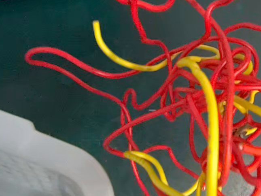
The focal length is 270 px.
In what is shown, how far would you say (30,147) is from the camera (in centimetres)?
17.3

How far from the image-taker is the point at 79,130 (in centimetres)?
28.0

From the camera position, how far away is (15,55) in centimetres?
29.7

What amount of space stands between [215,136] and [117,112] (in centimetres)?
18.7

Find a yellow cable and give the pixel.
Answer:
(212,124)

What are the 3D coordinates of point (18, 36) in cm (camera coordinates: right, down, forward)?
(-10.4, -5.9, 30.1)

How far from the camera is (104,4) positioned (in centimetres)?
30.9

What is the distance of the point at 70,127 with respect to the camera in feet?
0.921

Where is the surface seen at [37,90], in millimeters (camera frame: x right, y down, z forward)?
(-81, -9, 289)

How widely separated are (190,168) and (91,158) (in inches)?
5.17

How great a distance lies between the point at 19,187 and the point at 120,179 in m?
0.078

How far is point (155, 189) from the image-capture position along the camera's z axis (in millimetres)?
263

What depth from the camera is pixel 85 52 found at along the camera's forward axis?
29.7 centimetres

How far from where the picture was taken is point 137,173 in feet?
0.879
